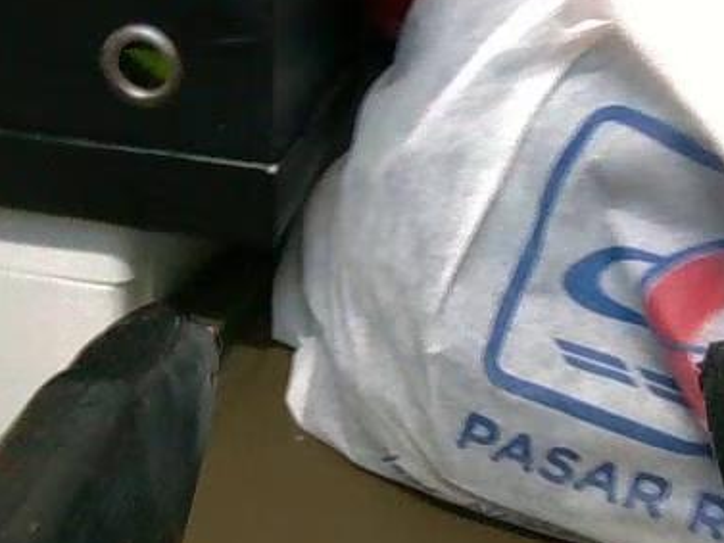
pixel (290, 317) vs the black box near (12, 18) nearer: The black box near (12, 18).
pixel (352, 202) vs pixel (628, 486) nearer: Pixel (628, 486).
pixel (294, 108) vs pixel (717, 185) nearer: Pixel (717, 185).
pixel (114, 350) vs pixel (406, 538) nearer: Pixel (114, 350).
pixel (717, 185) to the black box near (12, 18) straight line: 235 millimeters.
